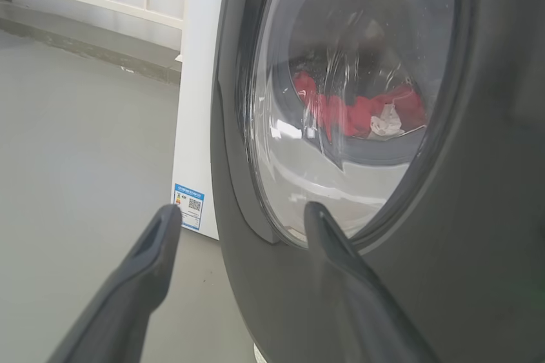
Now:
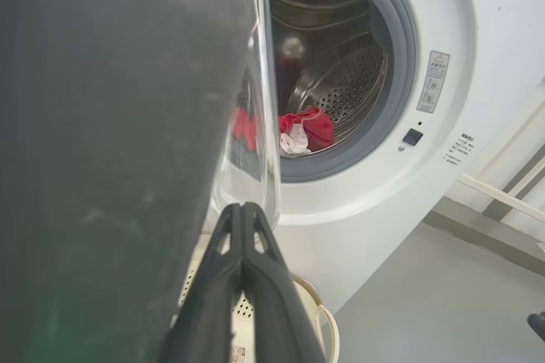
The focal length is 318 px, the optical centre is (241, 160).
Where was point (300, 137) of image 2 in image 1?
[392, 118]
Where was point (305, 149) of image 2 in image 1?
[398, 129]
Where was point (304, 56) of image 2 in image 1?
[385, 37]
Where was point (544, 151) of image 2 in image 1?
out of view
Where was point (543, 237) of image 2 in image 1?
out of view
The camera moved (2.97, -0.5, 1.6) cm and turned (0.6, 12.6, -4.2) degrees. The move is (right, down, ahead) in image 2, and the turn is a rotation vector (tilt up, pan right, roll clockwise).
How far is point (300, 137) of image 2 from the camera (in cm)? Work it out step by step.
Same point in image 1: (392, 118)
Lens distortion: small
With the camera's turn undone = (392, 118) rotated by (-0.6, -12.6, 4.2) degrees = (315, 132)
Parallax in x = 315 − 300 = 15 px
Pixels from centre = 315 − 241 = 74 px
Depth = (focal length × move right − pixels from centre × move ahead) ÷ parallax = (318 × 2.97 − 74 × 1.6) ÷ 15 = (944.46 − 118.4) ÷ 15 = 826.06 ÷ 15 = 55.1 cm
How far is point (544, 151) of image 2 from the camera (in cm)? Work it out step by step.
Same point in image 1: out of view, so can't triangulate
Depth by eye ≈ 123.6 cm
